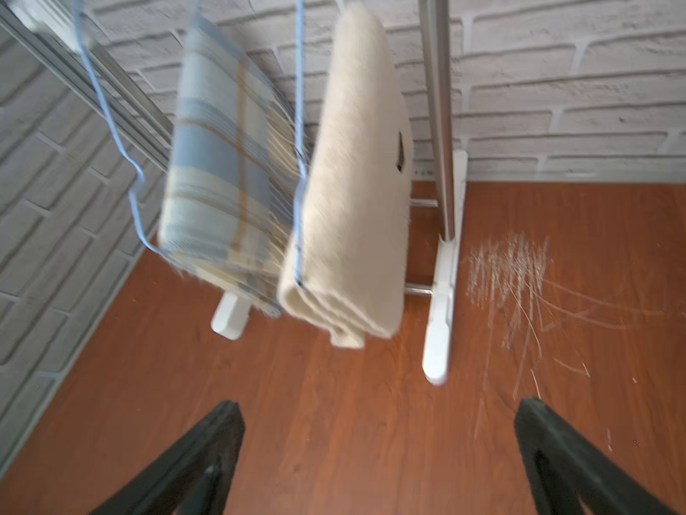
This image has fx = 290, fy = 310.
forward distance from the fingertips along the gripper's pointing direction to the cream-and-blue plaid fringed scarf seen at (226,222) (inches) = 10.0
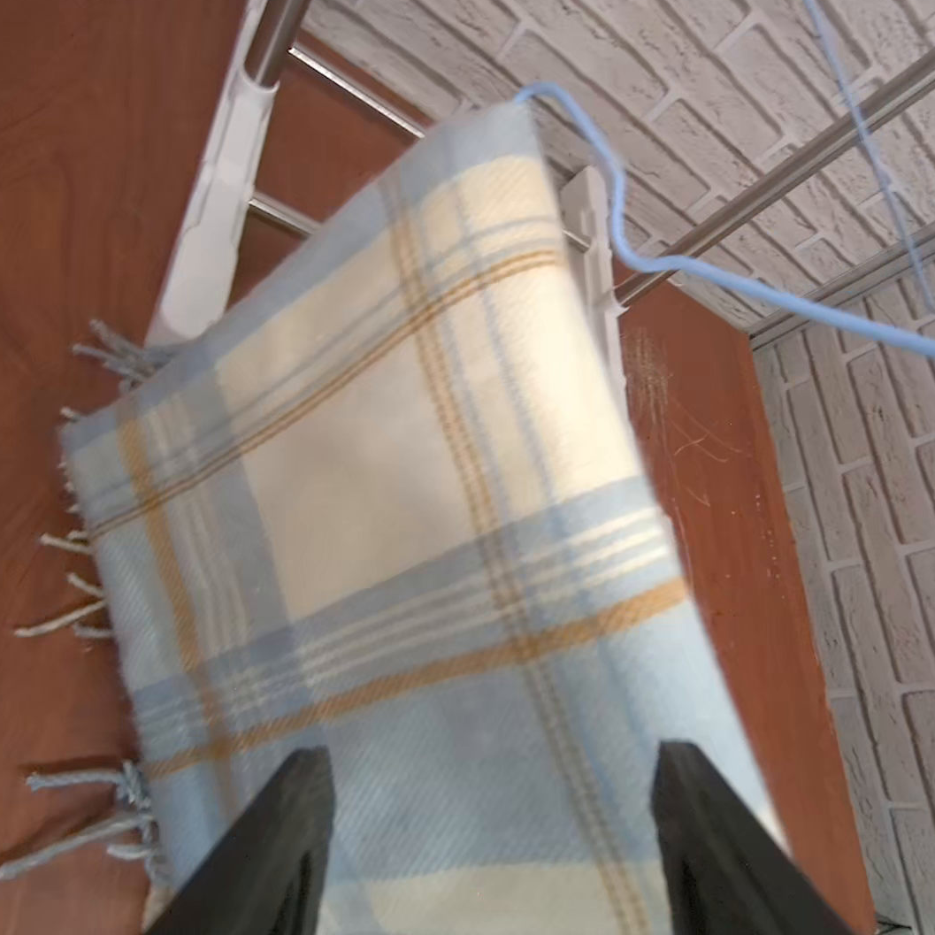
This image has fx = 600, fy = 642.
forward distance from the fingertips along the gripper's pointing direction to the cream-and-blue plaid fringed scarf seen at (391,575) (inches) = 3.8
